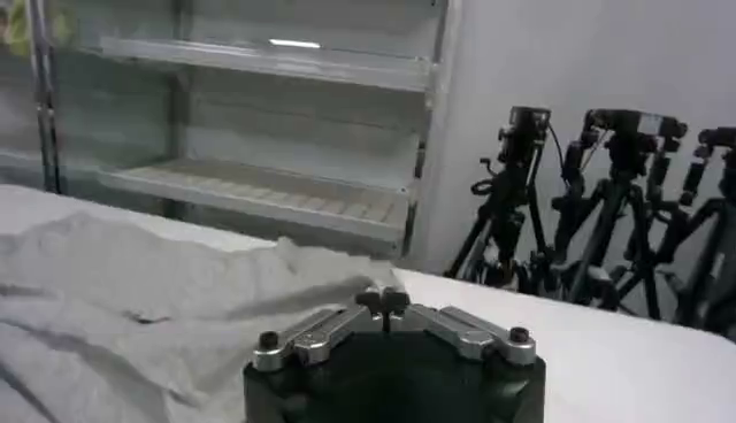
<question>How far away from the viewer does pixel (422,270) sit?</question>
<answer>1393 mm or so.</answer>
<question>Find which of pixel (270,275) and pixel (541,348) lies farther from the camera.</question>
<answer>Pixel (270,275), I'd say.</answer>
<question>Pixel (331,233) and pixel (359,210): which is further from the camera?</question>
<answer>Pixel (331,233), by depth.</answer>
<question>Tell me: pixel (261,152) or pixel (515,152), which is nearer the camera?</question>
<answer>Pixel (515,152) is the nearer one.</answer>
